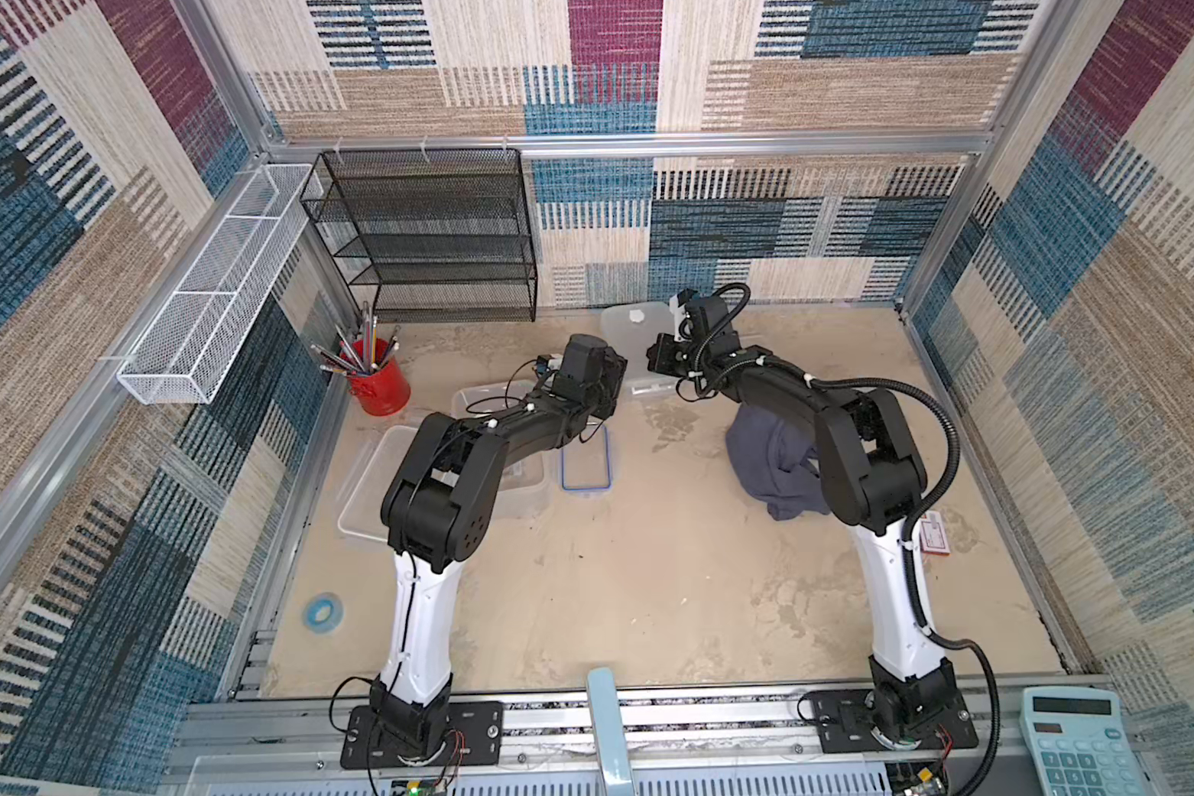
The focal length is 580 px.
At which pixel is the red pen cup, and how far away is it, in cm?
(381, 384), 101.2 cm
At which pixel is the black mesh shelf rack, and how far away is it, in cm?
(430, 229), 110.4 cm
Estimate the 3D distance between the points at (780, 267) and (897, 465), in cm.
67.1
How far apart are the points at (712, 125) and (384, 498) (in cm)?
76.0
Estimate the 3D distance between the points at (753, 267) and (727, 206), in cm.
16.4
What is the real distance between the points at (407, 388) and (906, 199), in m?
0.997
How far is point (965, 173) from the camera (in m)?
1.020
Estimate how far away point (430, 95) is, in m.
0.899
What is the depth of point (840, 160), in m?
1.012
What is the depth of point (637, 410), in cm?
107.0
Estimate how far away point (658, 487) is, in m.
0.980
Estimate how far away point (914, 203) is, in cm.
108.3
